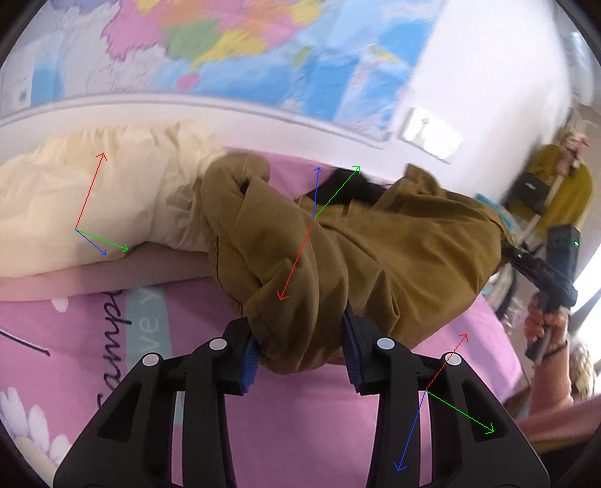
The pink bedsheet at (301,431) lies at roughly 16 cm from the camera.
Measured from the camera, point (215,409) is 5 cm away.
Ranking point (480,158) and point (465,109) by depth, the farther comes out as point (480,158).
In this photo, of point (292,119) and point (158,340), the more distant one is point (292,119).
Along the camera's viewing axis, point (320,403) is 18 cm out.
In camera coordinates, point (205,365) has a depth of 7 cm.
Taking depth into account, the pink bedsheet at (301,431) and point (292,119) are 45 cm apart.
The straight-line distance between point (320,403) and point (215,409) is 18 cm.
